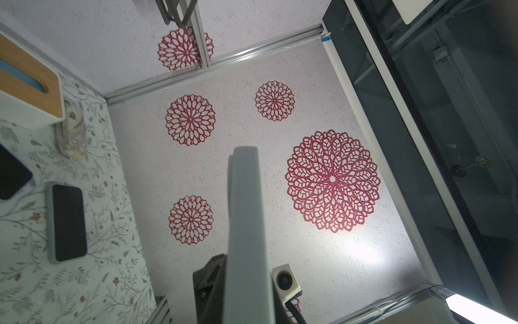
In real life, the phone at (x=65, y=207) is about 15 centimetres long.
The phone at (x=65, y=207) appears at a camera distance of 38 centimetres.
